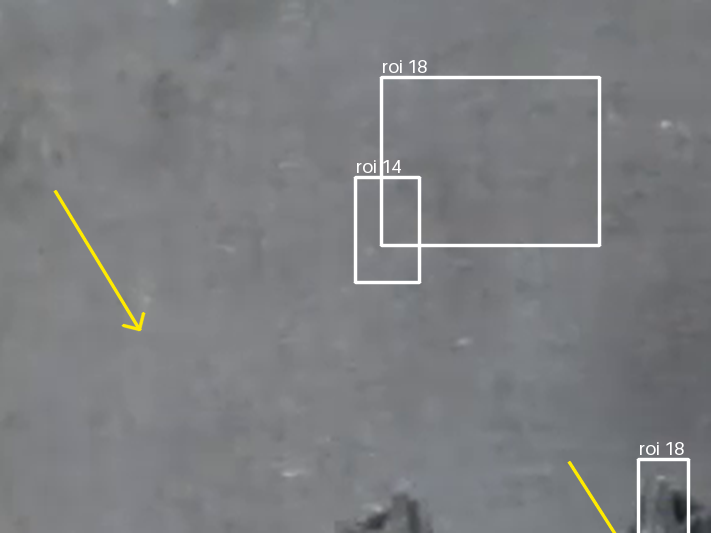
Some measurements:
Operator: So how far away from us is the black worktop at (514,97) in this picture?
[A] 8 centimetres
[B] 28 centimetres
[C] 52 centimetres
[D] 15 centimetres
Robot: D
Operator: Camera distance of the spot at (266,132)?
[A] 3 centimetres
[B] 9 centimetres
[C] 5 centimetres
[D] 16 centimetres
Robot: D
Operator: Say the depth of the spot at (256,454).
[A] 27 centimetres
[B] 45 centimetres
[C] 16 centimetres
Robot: C
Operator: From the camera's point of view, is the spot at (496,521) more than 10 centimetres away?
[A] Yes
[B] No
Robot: A
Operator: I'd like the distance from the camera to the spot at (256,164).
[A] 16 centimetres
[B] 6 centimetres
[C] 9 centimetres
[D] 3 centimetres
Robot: A
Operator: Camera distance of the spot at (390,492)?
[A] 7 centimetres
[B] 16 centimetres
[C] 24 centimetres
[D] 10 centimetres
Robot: B
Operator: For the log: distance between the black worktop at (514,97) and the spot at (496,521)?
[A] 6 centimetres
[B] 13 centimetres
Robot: A
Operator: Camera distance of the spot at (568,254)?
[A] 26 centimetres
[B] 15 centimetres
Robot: B
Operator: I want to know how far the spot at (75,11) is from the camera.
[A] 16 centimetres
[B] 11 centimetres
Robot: A
